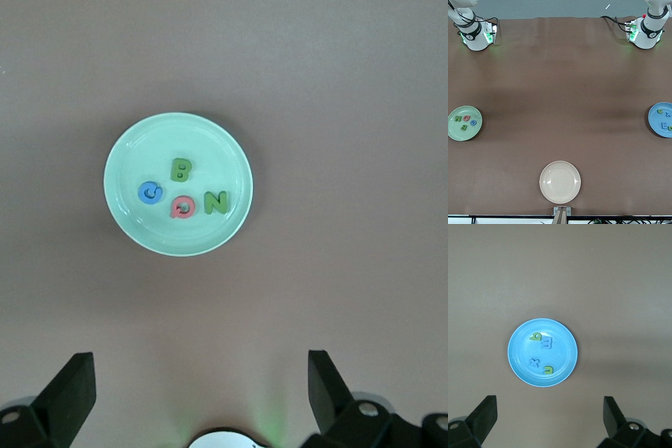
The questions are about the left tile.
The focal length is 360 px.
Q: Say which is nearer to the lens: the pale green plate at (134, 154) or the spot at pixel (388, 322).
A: The pale green plate at (134, 154).
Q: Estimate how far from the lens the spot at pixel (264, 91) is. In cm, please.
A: About 46.4 centimeters.
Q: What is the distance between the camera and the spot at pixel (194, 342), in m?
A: About 0.604 meters.
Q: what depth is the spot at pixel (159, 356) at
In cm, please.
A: About 61.4 centimeters.
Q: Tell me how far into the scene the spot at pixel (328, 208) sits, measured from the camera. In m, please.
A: About 0.520 meters.
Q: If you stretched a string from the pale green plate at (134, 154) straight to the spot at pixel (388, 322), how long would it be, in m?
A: About 0.479 meters.
